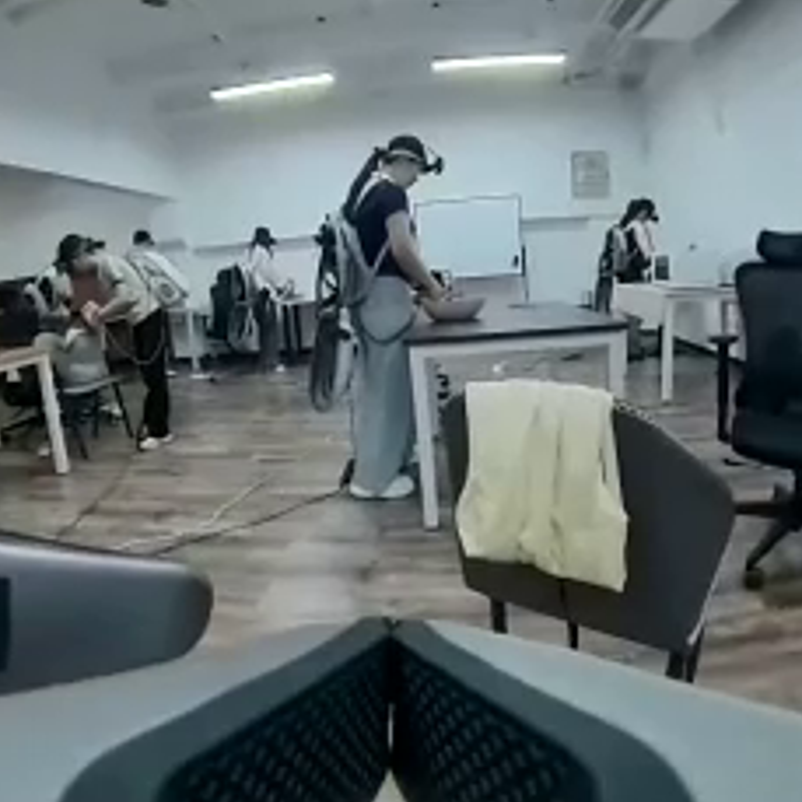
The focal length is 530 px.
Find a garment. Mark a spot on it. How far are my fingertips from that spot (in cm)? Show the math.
Where the fingertips would meet: at (374, 613), depth ≈ 10.7 cm
Garment: at (537, 502), depth ≈ 60.2 cm
Ahead = object depth - fingertip depth = 60.2 - 10.7 = 49.5 cm
Right of the fingertips ≈ 16.0 cm
Down from the fingertips ≈ 11.0 cm
Distance = sqrt(ahead^2 + right^2 + down^2) = sqrt(49.5^2 + 16.0^2 + 11.0^2) = 53.2 cm
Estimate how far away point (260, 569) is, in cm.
169.4
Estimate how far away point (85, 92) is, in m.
4.217
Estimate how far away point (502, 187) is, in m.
5.506
